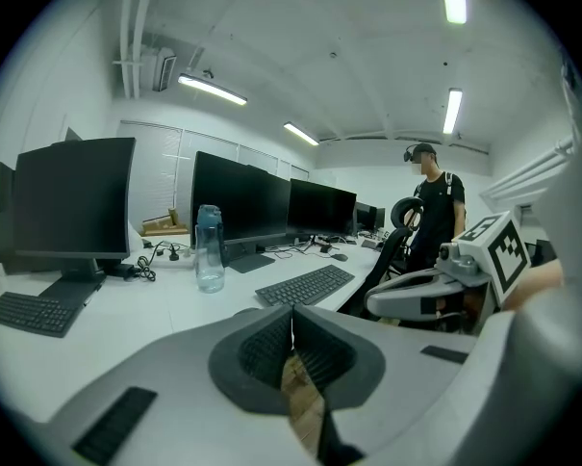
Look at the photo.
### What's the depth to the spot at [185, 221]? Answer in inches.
93 inches

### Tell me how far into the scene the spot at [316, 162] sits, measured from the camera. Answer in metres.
4.49 metres

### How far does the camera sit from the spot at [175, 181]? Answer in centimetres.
210 centimetres

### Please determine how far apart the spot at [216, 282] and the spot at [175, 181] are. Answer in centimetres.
272 centimetres

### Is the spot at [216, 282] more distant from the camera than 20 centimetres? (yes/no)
yes

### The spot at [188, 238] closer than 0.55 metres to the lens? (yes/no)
no

